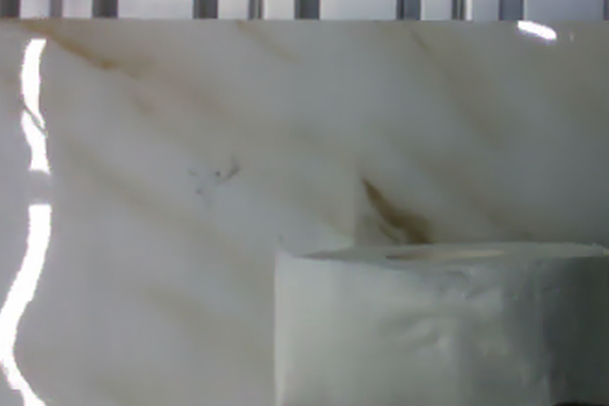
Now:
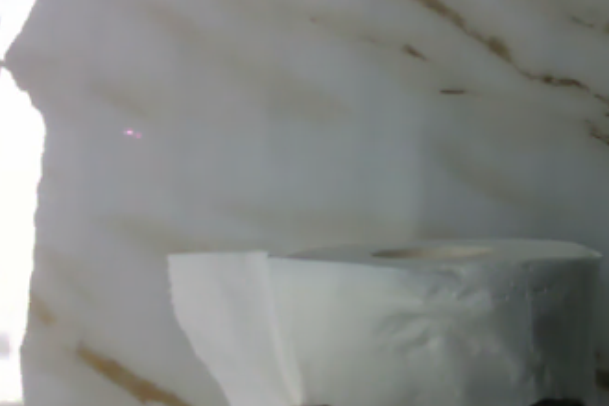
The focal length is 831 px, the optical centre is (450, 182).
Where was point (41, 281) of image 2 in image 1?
out of view
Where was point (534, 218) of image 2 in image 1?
out of view
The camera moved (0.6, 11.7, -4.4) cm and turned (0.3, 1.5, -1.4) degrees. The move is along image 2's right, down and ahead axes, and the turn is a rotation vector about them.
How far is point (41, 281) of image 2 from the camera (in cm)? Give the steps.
Match in image 1: out of view, so can't triangulate
Depth ≈ 36.5 cm
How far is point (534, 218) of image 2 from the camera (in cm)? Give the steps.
Match in image 1: out of view, so can't triangulate
Depth ≈ 36.0 cm
